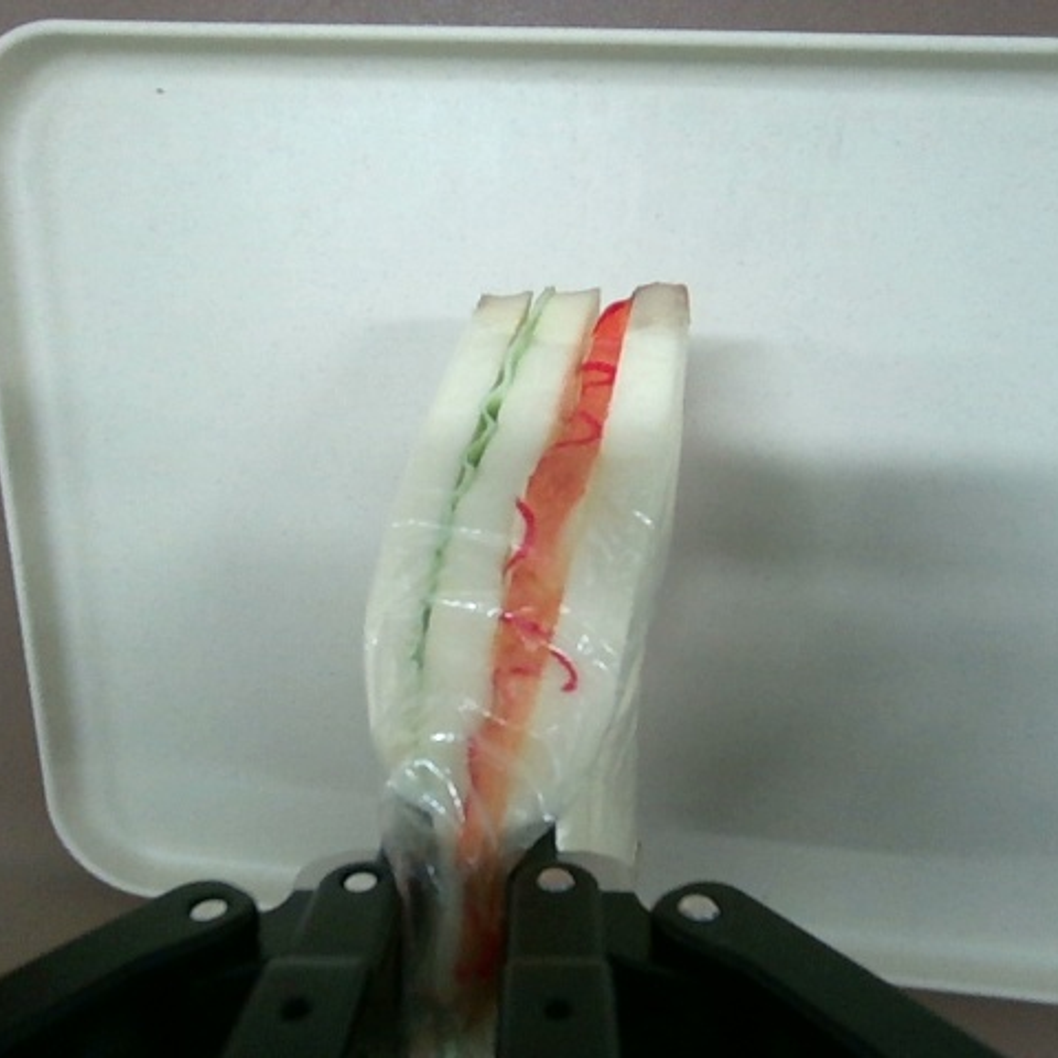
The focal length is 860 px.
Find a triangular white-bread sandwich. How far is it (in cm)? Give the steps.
Pixel: (521, 563)
Opposite edges: (384, 541), (651, 602)
Span in pixels = sqrt((651 - 384)**2 + (602 - 541)**2) = 274 px
True span ~ 4.7 cm
Depth = focal length * true span / span in pixels = 860 * 4.7 / 274 = 14.8 cm
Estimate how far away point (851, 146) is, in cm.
21.2
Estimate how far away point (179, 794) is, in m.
0.291
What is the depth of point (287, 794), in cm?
28.6
